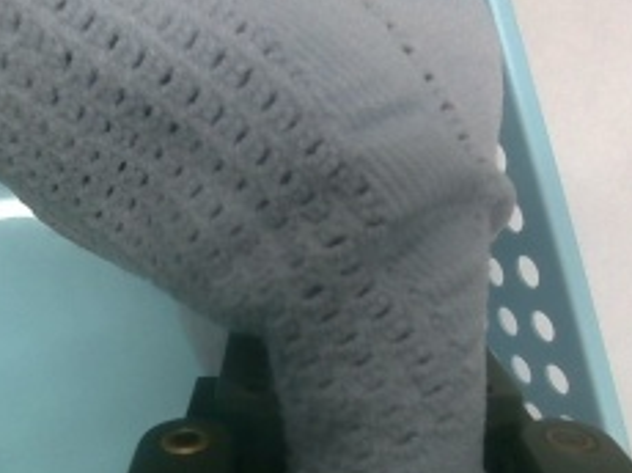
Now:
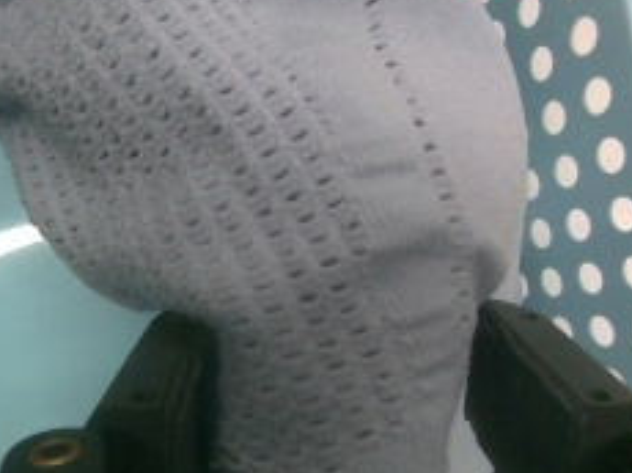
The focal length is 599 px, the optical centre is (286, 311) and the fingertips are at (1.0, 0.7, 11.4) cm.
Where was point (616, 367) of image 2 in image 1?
[523, 356]
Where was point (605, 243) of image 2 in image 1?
[502, 240]
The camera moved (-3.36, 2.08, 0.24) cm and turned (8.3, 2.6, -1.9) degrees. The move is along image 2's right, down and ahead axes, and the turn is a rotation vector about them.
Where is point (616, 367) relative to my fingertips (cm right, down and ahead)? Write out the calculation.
Match in image 1: (523, 356)
Lens distortion: small
Corrected for the turn = (523, 356) rotated by (-8.3, -2.6, 1.9) degrees = (494, 451)
Parallax in x = 494 − 616 = -122 px
Pixels from centre = 494 − 286 = 208 px
Depth = (focal length × move right − pixels from centre × move ahead) / parallax = (599 × (-3.36) − 208 × 0.24) / (-122) = (-2012.64 − 49.92) / (-122) = -2062.56 / (-122) = 16.9 cm
Right of the camera = (x − centre x) × depth / focal length = (616 − 286) × 16.9 / 599 = 9.3 cm
Down from the camera = (y − centre y) × depth / focal length = (367 − 311) × 16.9 / 599 = 1.6 cm
Offset = (right, down, depth) − fingertips = (9.3, 1.6, 16.9) − (1.0, 0.7, 11.4) = (8.3, 0.9, 5.5) cm
Is that point where the fingertips would close? no
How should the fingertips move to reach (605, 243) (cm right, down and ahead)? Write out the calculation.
Match in image 1: (502, 240)
Lens distortion: small
Corrected for the turn = (502, 240) rotated by (-8.3, -2.6, 1.9) degrees = (471, 334)
Parallax in x = 471 − 605 = -134 px
Pixels from centre = 471 − 286 = 185 px
Depth = (focal length × move right − pixels from centre × move ahead) / parallax = (599 × (-3.36) − 185 × 0.24) / (-134) = (-2012.64 − 44.4) / (-134) = -2057.04 / (-134) = 15.4 cm
Right of the camera = (x − centre x) × depth / focal length = (605 − 286) × 15.4 / 599 = 8.2 cm
Down from the camera = (y − centre y) × depth / focal length = (243 − 311) × 15.4 / 599 = -1.7 cm
Offset = (right, down, depth) − fingertips = (8.2, -1.7, 15.4) − (1.0, 0.7, 11.4) = (7.2, -2.4, 4.0) cm
Is that point where the fingertips would close? no
